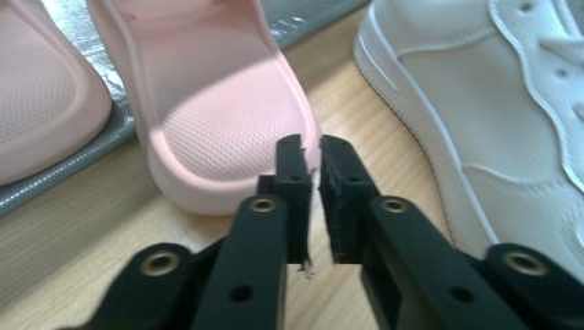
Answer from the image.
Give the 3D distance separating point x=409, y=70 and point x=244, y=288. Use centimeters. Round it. 18
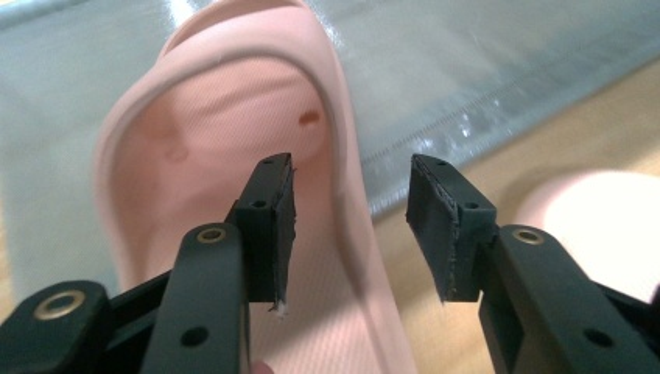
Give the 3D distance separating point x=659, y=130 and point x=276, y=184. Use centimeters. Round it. 22
